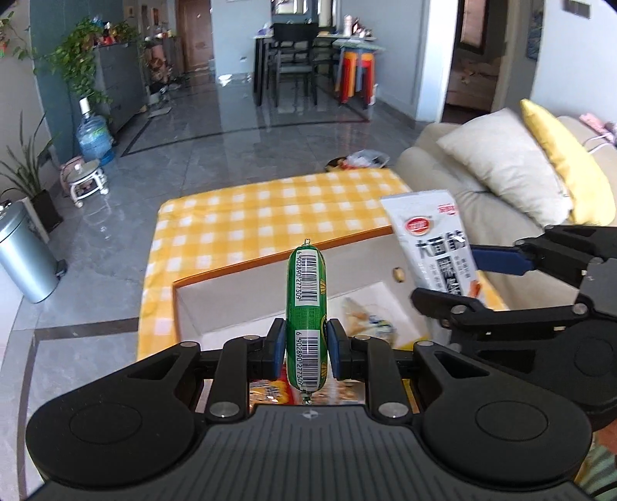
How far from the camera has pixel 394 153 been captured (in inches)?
69.34

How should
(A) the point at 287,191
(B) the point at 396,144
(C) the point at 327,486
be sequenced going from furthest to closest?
(B) the point at 396,144 → (A) the point at 287,191 → (C) the point at 327,486

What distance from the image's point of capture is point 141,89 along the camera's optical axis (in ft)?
8.14

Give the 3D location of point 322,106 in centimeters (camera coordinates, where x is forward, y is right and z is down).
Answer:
(247.2, 11.6, -143.8)

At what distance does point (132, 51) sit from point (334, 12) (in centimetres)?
265.7

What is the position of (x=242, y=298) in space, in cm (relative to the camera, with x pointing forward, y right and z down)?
(34.3, -8.3, 4.9)

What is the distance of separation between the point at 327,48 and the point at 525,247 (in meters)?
3.44

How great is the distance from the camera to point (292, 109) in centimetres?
239.9

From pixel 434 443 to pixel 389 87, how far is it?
9.439ft

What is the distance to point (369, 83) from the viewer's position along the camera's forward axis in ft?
7.50

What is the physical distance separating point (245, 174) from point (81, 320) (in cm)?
111.4

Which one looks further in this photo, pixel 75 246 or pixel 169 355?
pixel 75 246

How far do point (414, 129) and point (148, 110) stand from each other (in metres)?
2.96

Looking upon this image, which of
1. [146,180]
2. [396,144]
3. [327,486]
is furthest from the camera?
[396,144]

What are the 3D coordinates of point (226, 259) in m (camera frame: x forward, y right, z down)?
(0.467, -0.140, 0.003)

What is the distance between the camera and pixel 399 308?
403 millimetres

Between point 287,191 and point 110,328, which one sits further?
point 110,328

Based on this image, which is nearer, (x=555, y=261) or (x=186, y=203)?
(x=555, y=261)

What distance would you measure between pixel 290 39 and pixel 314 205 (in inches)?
94.65

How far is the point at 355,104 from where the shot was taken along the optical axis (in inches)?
99.32

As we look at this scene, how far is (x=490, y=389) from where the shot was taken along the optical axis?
60mm

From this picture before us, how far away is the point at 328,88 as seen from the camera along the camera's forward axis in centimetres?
302.8

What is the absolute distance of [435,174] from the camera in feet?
2.53
